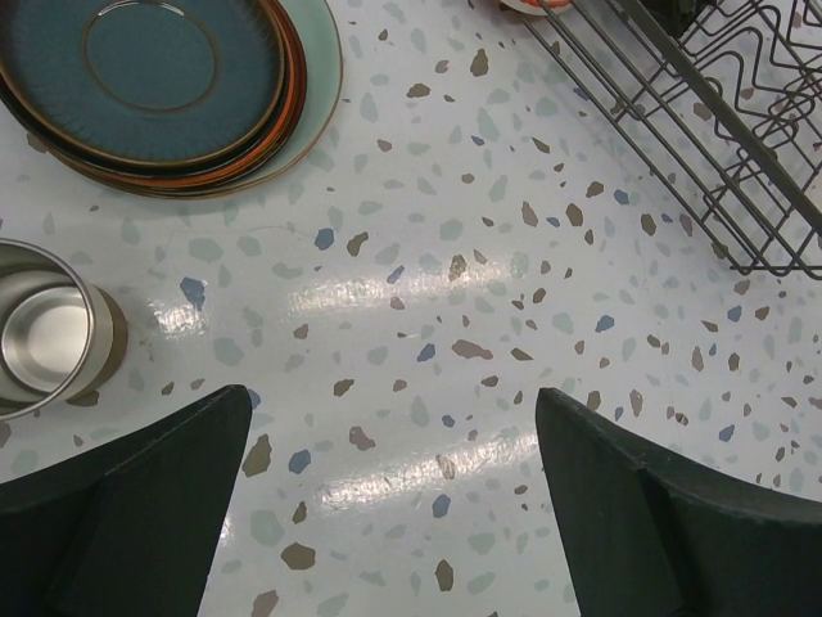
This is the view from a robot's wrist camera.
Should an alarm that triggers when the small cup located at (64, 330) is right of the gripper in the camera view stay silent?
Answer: yes
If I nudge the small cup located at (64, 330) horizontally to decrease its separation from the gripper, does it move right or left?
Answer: right
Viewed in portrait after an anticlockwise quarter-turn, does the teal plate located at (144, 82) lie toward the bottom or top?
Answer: bottom
